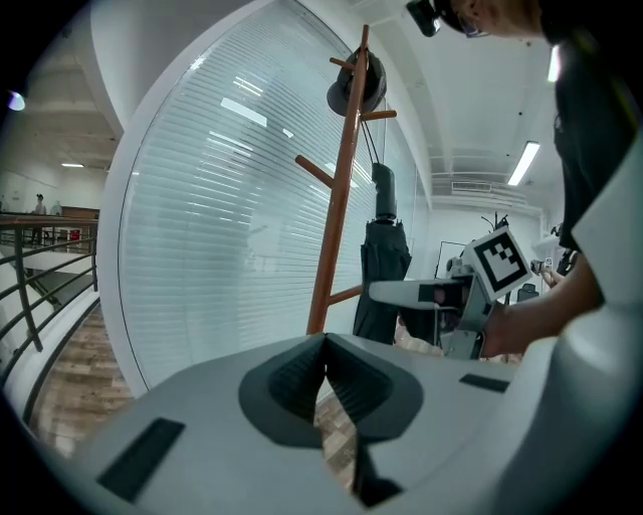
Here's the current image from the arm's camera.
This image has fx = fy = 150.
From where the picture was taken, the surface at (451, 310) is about 13.5 cm away.
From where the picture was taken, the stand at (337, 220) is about 25.3 cm away.
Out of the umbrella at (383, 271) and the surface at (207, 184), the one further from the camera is the surface at (207, 184).
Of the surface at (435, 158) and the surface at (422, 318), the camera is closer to the surface at (422, 318).
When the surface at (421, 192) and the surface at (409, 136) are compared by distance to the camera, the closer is the surface at (409, 136).
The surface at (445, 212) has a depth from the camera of 277.3 cm.
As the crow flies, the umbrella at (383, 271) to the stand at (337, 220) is 11.7 cm.
